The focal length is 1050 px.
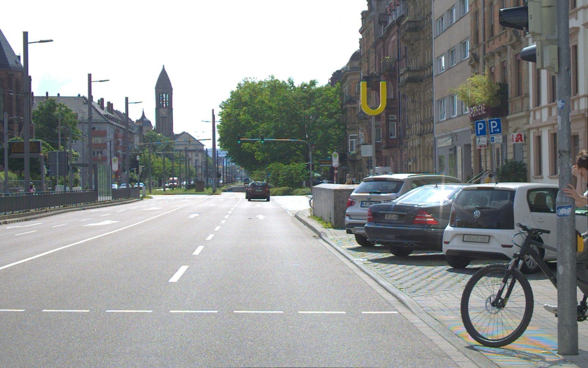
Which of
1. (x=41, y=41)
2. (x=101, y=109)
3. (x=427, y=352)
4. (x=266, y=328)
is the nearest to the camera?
(x=427, y=352)

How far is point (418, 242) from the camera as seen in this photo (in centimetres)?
1934

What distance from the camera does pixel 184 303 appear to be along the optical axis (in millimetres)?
12631

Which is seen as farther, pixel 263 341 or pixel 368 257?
pixel 368 257

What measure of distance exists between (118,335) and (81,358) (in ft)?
4.95

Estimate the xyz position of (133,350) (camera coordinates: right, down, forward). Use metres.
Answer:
(-1.37, 1.46, 9.08)

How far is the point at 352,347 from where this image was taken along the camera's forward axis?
9.35 m

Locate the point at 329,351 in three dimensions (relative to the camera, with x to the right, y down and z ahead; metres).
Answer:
(0.33, 1.50, 9.22)

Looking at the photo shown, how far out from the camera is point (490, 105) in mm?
56816

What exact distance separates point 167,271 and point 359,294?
4357mm

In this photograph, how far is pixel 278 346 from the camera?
9459mm

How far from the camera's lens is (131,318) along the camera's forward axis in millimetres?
11292

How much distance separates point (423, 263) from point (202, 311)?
765cm

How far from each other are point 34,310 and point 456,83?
208 feet

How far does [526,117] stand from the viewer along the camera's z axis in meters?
53.2

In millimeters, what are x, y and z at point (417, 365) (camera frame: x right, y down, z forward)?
(1013, 1482, 8473)

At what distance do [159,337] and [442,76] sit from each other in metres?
70.6

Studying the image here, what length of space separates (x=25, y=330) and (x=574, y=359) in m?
5.18

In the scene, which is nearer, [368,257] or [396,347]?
[396,347]

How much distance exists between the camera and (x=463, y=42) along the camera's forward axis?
70249 millimetres

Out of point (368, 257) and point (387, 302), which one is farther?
point (368, 257)

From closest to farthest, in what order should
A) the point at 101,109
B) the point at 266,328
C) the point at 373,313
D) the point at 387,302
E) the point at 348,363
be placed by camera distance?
the point at 348,363 < the point at 266,328 < the point at 373,313 < the point at 387,302 < the point at 101,109

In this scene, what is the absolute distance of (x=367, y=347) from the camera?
9.38 metres
